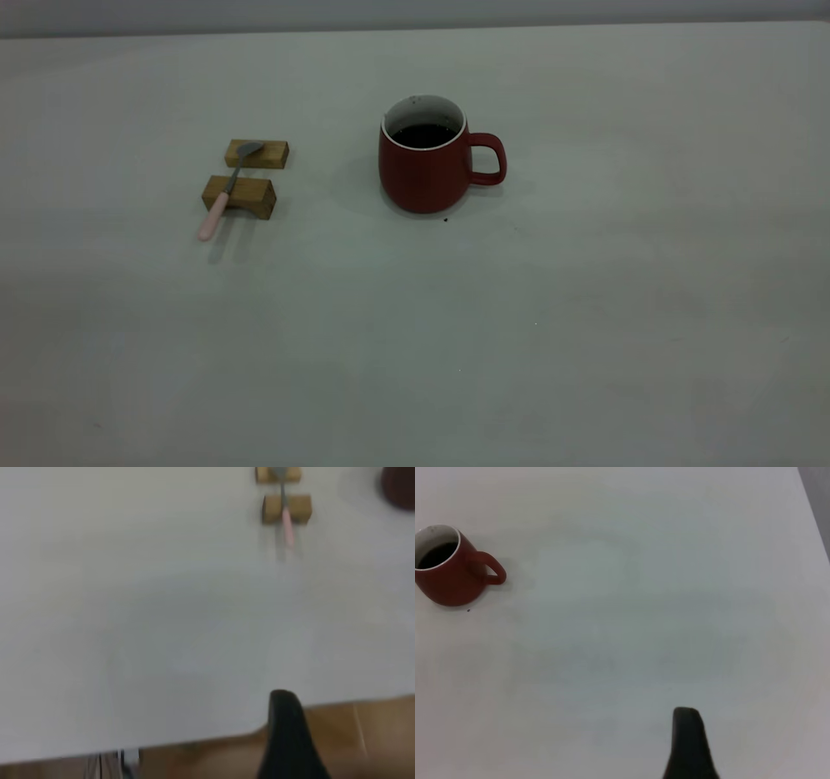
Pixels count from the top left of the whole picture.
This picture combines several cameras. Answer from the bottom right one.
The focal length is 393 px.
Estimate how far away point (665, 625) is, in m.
0.553
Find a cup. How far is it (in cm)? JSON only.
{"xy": [451, 575], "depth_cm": 53.3}
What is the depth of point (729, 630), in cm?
54.4
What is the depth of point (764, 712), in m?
0.485
